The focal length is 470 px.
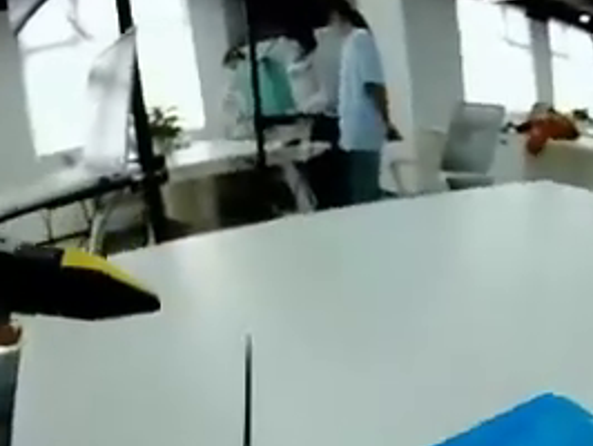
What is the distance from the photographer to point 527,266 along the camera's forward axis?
0.514 metres

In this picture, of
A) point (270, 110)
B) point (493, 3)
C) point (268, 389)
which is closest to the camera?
point (268, 389)

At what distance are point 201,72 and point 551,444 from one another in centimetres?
438.0

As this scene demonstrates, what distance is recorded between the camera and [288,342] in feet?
1.227

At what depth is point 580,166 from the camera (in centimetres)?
251.8

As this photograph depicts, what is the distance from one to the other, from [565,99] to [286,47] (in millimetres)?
5070

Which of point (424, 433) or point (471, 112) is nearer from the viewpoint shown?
point (424, 433)

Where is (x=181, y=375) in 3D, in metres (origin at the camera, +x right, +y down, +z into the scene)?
(-0.085, 0.113, 0.331)

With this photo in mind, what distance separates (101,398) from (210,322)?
136mm

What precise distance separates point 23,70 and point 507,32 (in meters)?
5.186

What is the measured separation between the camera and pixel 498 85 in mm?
5038

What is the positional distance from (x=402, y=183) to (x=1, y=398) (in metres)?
2.140

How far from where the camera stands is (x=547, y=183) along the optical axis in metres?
1.053

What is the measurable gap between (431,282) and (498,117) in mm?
1799

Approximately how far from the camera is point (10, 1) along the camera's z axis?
86.7 cm

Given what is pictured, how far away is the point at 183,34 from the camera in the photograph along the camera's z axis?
4.054 meters

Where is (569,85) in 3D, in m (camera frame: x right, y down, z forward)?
(3.667, -2.008, 5.434)

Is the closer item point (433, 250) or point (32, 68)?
point (433, 250)

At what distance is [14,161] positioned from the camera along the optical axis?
3.601 meters

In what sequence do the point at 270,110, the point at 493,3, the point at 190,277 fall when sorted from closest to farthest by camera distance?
the point at 190,277, the point at 270,110, the point at 493,3

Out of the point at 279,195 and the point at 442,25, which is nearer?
the point at 279,195

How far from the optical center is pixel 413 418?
0.267m

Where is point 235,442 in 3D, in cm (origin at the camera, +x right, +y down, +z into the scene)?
(-3.5, 12.9, 25.5)
